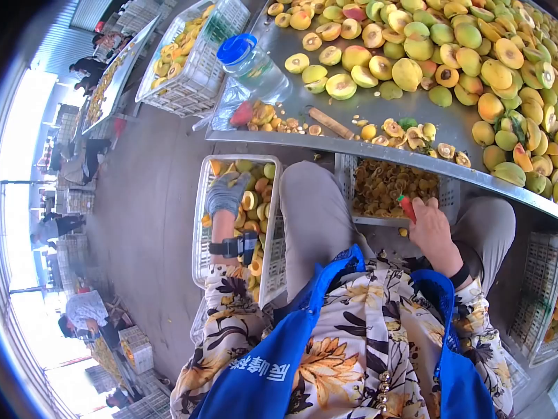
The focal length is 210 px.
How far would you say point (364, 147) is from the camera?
1.167 feet

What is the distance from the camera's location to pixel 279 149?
0.96m

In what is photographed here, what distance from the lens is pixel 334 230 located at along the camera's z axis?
405 millimetres

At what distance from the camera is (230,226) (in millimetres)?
399

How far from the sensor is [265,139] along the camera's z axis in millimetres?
460

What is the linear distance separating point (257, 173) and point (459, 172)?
59.7 centimetres

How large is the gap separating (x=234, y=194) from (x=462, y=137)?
0.49 m

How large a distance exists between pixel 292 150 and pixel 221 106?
475 millimetres

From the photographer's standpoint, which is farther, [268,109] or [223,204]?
[268,109]

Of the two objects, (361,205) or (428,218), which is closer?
(428,218)

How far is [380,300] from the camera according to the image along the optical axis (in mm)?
246

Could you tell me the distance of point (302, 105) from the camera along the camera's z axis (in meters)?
0.47

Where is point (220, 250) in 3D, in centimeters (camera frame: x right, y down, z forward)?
(-10.9, 7.3, 37.8)

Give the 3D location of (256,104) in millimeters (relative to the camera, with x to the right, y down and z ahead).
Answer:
(-65, -274, 516)

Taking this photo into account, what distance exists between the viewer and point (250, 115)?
497mm

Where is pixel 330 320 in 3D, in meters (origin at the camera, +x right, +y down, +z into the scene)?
(0.057, 0.130, 0.222)

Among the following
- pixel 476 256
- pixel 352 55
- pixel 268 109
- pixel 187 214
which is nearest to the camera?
pixel 476 256

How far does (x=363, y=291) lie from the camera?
0.28m

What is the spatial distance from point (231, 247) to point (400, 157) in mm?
347

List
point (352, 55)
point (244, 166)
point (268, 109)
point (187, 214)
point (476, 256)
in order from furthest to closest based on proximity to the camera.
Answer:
point (187, 214), point (244, 166), point (268, 109), point (352, 55), point (476, 256)

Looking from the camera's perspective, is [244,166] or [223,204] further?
[244,166]

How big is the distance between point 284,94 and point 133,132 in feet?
6.59

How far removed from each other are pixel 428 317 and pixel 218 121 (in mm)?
613
